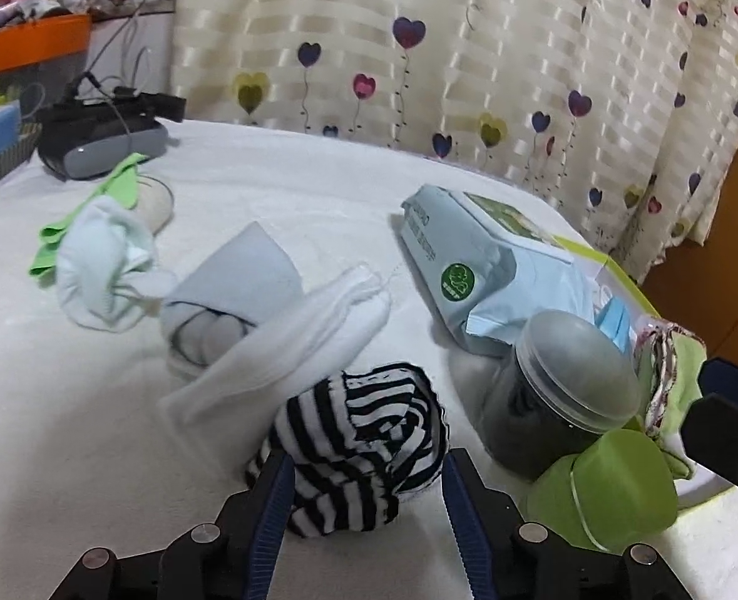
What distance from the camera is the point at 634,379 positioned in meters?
0.156

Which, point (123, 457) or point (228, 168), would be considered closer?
point (123, 457)

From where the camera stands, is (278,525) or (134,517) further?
(134,517)

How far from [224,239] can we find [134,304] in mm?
98

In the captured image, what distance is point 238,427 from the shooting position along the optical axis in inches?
4.67

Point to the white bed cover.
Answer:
(22, 434)

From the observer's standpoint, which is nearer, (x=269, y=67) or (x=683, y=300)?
(x=269, y=67)

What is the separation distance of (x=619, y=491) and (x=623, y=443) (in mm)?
24

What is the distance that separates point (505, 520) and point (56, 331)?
0.725ft

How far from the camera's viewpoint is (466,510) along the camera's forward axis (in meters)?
0.084

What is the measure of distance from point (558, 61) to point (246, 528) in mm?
848

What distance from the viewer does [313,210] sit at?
0.321 metres

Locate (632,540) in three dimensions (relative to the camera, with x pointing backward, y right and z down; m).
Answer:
(-0.093, 0.096, 0.080)

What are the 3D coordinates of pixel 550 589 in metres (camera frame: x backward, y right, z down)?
(-0.050, 0.034, 0.052)

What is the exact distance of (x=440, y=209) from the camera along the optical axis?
0.862ft

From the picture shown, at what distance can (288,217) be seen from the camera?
0.992ft

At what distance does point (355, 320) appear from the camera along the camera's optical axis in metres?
0.150

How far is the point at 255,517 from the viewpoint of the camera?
0.076m
